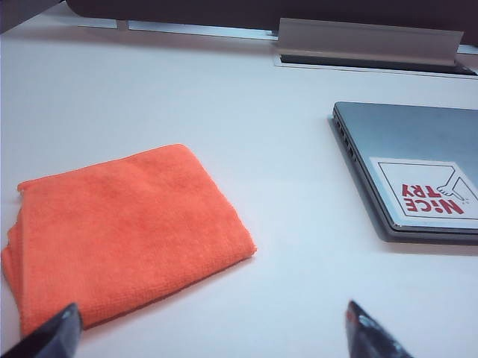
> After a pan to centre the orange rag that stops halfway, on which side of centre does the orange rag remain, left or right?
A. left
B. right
A
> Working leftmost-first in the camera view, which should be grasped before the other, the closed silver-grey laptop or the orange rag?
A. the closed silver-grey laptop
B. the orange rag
B
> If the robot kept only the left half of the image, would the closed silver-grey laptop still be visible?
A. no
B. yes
A
